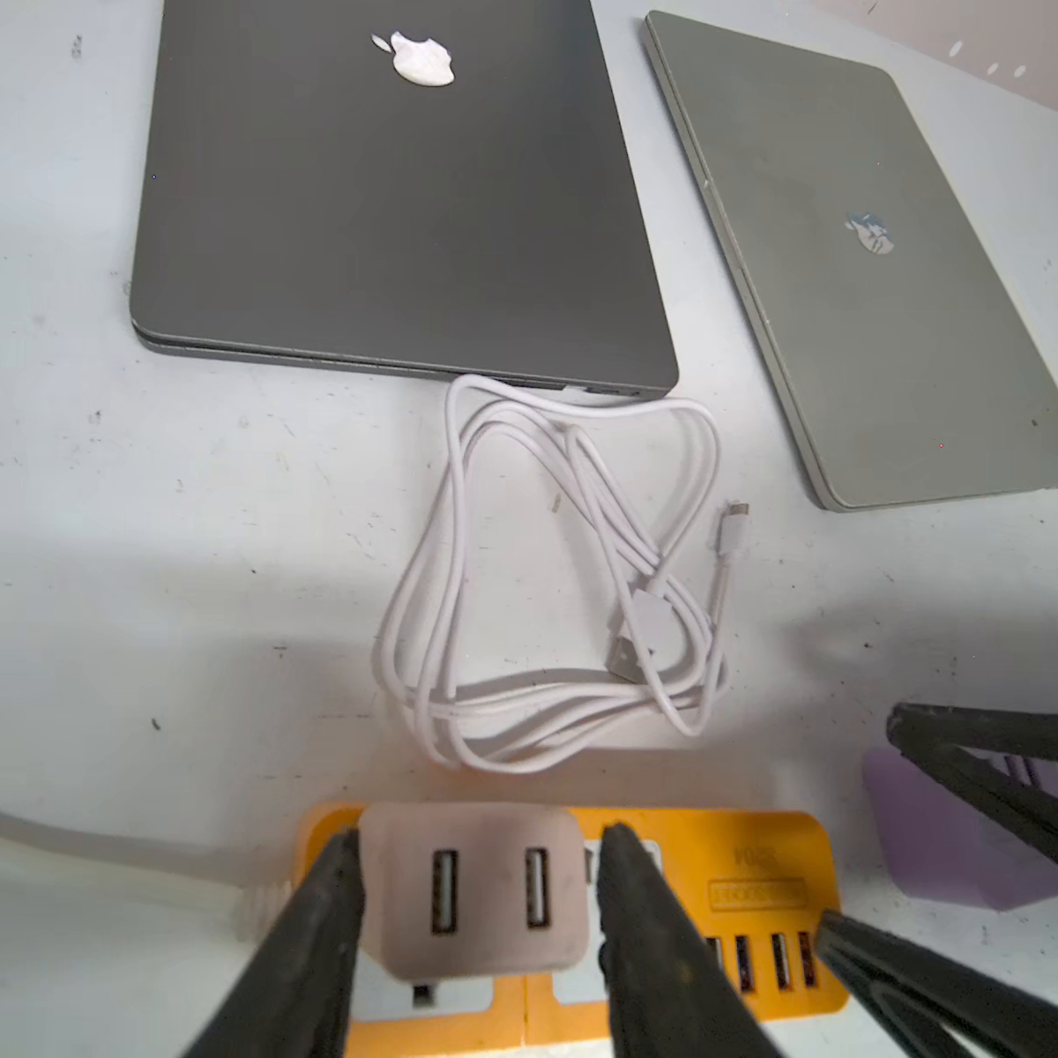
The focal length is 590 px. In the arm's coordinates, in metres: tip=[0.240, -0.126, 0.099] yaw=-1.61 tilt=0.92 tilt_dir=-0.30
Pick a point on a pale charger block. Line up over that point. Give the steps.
Pale charger block: pixel (474, 893)
Spot straight below the gripper: (468, 851)
Offset right in the image ~ 0.001 m
Offset up in the image ~ -0.006 m
Image right, in the arm's axes = (cos(yaw), sin(yaw)) = (cos(-1.61), sin(-1.61)) = (-0.039, -0.999)
Image up, in the arm's axes = (-sin(yaw), cos(yaw)) = (0.999, -0.039)
Move = offset right * image right + offset up * image up = 0.001 * (-0.039, -0.999) + (-0.006) * (0.999, -0.039) = (-0.006, -0.001) m
Target = tip + move = (0.240, -0.126) + (-0.006, -0.001) = (0.234, -0.127) m
Length of the move = sqrt((-0.006)**2 + (-0.001)**2) = 0.006 m
Lined up already (within 0.02 m)? 0.006 < 0.02, so yes
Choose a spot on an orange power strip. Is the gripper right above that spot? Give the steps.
Orange power strip: pixel (755, 880)
Spot straight below the gripper: (468, 851)
Offset right in the image ~ 0.104 m
Offset up in the image ~ -0.014 m
Image right, in the arm's axes = (cos(yaw), sin(yaw)) = (cos(-1.61), sin(-1.61)) = (-0.039, -0.999)
Image up, in the arm's axes = (-sin(yaw), cos(yaw)) = (0.999, -0.039)
Move = offset right * image right + offset up * image up = 0.104 * (-0.039, -0.999) + (-0.014) * (0.999, -0.039) = (-0.018, -0.103) m
Target = tip + move = (0.240, -0.126) + (-0.018, -0.103) = (0.222, -0.229) m
Length of the move = sqrt((-0.018)**2 + (-0.103)**2) = 0.105 m
Lined up (within 0.02 m)? 0.105 >= 0.02, so no
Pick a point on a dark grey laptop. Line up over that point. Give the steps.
Dark grey laptop: pixel (392, 211)
Spot straight below the gripper: (468, 851)
Offset right in the image ~ -0.010 m
Offset up in the image ~ 0.207 m
Image right, in the arm's axes = (cos(yaw), sin(yaw)) = (cos(-1.61), sin(-1.61)) = (-0.039, -0.999)
Image up, in the arm's axes = (-sin(yaw), cos(yaw)) = (0.999, -0.039)
Move = offset right * image right + offset up * image up = -0.010 * (-0.039, -0.999) + 0.207 * (0.999, -0.039) = (0.207, 0.002) m
Target = tip + move = (0.240, -0.126) + (0.207, 0.002) = (0.447, -0.124) m
Length of the move = sqrt(0.207**2 + 0.002**2) = 0.207 m
Lined up already (within 0.02 m)? 0.207 >= 0.02, so no
